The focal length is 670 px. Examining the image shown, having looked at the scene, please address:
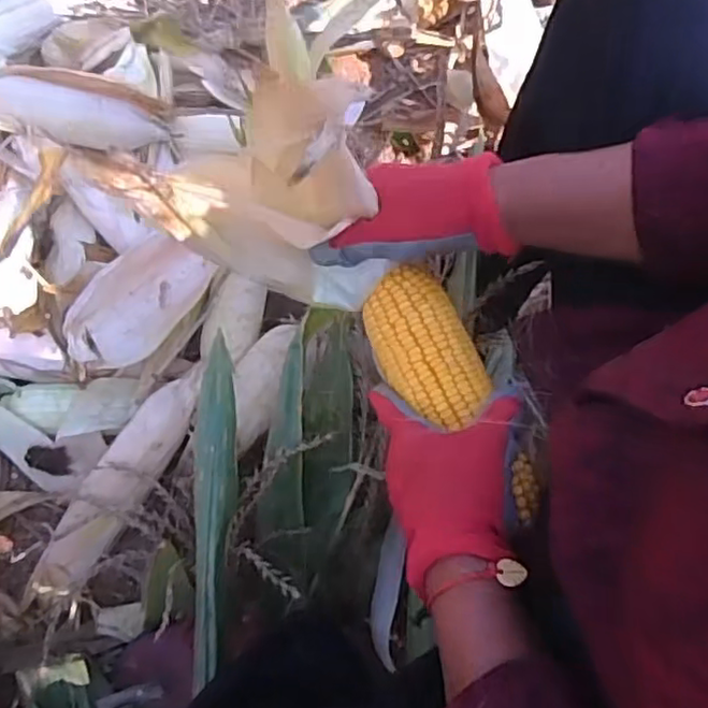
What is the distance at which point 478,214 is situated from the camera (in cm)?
41.4

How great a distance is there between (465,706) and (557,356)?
22.2cm

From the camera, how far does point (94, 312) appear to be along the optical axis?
0.69m

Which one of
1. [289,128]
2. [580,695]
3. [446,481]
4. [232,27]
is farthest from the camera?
[232,27]

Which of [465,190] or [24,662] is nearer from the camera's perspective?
[465,190]

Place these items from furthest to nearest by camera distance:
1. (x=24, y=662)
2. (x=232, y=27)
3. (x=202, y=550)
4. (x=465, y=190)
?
(x=232, y=27) > (x=24, y=662) > (x=202, y=550) > (x=465, y=190)

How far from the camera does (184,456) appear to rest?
651 mm

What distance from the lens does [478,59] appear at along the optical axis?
624 mm

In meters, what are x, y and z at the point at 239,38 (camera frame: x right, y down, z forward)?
(-0.153, -0.422, 0.883)

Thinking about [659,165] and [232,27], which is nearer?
[659,165]

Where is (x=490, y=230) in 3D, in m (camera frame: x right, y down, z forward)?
(0.085, -0.077, 0.419)

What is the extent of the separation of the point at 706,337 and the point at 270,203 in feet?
0.80

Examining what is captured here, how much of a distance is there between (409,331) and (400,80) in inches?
25.22

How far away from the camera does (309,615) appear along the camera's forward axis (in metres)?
0.62

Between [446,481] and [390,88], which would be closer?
[446,481]

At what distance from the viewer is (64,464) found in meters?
0.67

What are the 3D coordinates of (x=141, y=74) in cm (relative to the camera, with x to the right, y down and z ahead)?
(-25.2, -33.1, 78.3)

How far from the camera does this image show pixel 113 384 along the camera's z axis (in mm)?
687

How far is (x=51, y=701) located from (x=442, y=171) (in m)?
0.51

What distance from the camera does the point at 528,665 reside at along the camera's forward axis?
0.31 m

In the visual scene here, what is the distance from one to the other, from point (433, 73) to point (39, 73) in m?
0.53

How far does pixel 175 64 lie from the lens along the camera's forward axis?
2.710 ft

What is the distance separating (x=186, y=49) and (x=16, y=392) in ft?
1.58
